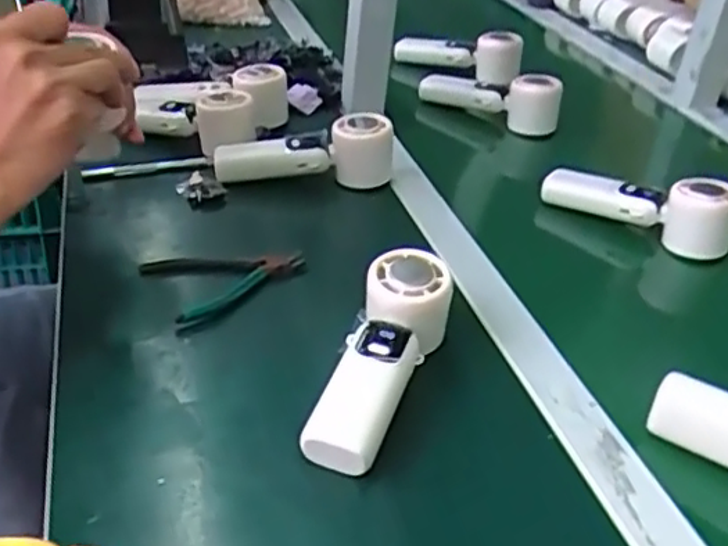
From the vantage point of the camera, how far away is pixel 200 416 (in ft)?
1.563

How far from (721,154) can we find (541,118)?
33.2 cm

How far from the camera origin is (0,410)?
2.272 ft

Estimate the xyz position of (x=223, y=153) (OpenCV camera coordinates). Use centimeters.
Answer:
(-12.6, -10.8, 70.3)

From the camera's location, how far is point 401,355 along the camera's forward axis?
483 mm

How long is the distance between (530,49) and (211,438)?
1.083 meters

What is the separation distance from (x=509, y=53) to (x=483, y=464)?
0.642 metres

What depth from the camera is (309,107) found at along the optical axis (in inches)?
33.41

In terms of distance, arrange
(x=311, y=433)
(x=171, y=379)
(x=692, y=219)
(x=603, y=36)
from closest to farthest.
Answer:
(x=311, y=433)
(x=171, y=379)
(x=692, y=219)
(x=603, y=36)

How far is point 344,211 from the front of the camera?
0.735 meters

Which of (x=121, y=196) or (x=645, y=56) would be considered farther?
(x=645, y=56)

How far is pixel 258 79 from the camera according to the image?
2.592ft

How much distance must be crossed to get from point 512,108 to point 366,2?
0.740 ft

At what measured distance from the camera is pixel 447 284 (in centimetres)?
51.8

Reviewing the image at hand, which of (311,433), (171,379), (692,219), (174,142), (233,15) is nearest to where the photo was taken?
(311,433)

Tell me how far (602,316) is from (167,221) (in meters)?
0.818

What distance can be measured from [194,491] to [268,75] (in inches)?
19.02

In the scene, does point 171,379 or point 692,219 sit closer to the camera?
point 171,379

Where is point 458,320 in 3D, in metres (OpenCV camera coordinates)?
(0.065, 0.033, 0.546)

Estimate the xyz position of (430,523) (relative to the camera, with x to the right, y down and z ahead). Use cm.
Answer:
(3.7, 14.0, 44.2)

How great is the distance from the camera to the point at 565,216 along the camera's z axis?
762 millimetres

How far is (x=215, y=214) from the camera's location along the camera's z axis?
0.687 meters
